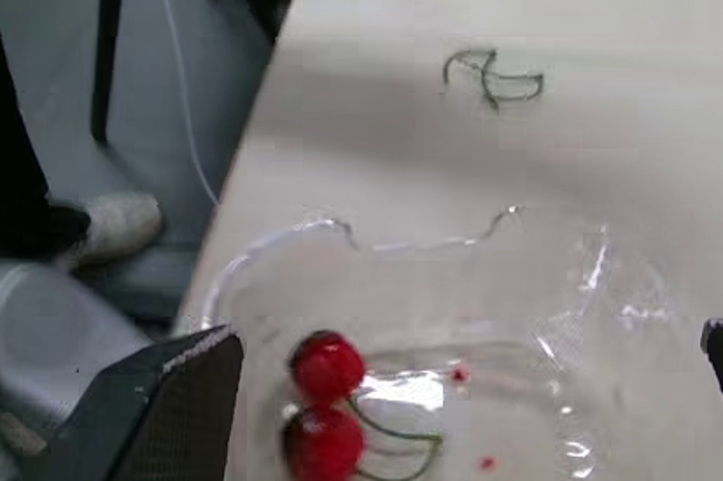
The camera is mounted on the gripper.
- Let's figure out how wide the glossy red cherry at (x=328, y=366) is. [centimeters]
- About 2.5cm, judging by the image.
